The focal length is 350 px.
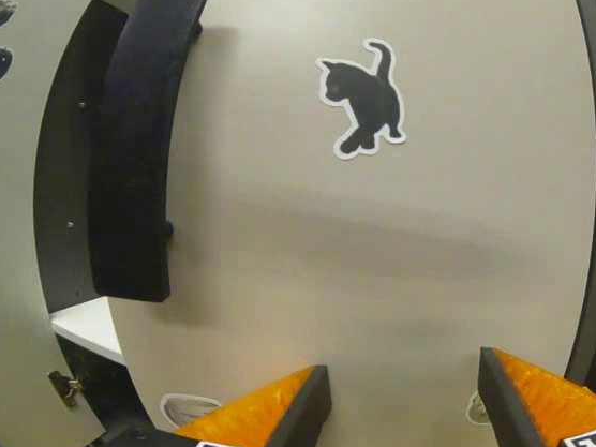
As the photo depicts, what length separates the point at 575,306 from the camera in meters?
0.137

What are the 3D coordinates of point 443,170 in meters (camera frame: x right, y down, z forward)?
(0.062, -0.026, 0.136)

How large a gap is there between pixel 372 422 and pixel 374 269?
0.097 m

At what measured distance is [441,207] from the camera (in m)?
0.137

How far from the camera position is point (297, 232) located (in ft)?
0.465

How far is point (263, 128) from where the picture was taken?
0.139m

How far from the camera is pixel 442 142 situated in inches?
5.31

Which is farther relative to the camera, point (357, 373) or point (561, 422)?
point (357, 373)

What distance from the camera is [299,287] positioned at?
14.4 centimetres

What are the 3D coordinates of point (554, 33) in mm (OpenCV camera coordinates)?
(136, -127, 125)

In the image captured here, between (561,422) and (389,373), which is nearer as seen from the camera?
(561,422)

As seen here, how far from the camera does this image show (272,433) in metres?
0.092

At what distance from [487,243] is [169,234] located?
0.466ft

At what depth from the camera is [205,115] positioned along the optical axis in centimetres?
14.0

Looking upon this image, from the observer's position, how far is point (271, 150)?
140 mm

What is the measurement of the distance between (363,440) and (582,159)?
0.212 m

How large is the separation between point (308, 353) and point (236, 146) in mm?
107

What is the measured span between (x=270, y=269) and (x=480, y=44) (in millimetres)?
157

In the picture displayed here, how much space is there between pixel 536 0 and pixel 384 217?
17.7 cm

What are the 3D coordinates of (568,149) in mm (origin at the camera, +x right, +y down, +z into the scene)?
(135, -44, 131)
